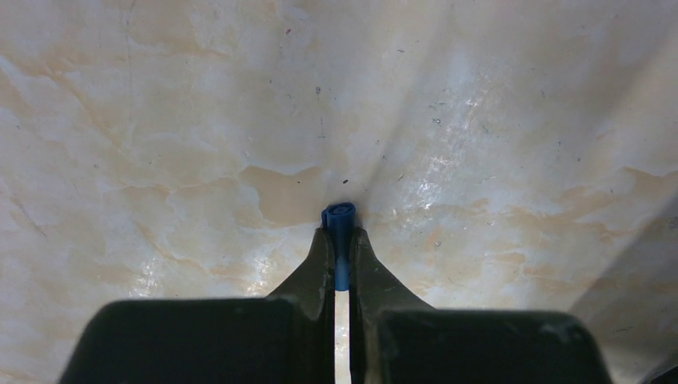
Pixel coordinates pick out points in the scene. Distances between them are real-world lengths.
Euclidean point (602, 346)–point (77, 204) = 272 mm
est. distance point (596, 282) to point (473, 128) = 107 mm
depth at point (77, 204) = 146 mm
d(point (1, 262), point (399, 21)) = 208 mm
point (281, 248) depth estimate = 157 mm
